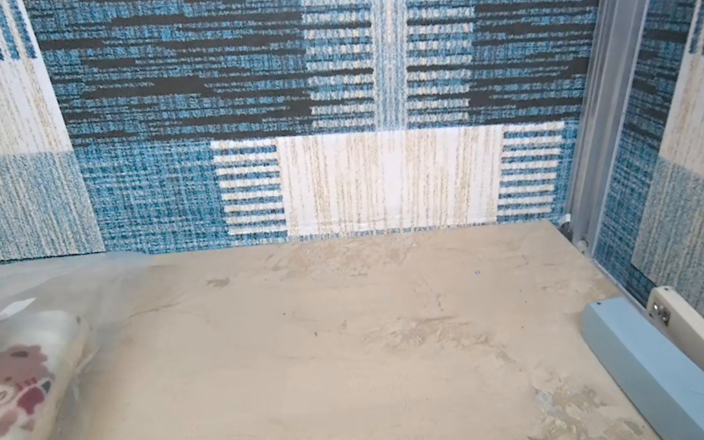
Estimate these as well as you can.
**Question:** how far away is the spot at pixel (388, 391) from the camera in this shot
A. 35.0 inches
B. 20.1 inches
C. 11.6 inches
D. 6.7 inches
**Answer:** C. 11.6 inches

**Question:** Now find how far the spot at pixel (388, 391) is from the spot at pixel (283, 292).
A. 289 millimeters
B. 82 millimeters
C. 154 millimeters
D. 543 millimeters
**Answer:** C. 154 millimeters

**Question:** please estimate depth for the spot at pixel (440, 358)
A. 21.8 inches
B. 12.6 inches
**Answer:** B. 12.6 inches

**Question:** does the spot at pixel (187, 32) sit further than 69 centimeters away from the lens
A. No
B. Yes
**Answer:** A. No

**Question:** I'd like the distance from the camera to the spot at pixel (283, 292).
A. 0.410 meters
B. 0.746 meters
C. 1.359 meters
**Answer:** A. 0.410 meters

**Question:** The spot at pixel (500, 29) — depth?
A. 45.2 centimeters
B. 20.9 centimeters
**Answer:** A. 45.2 centimeters

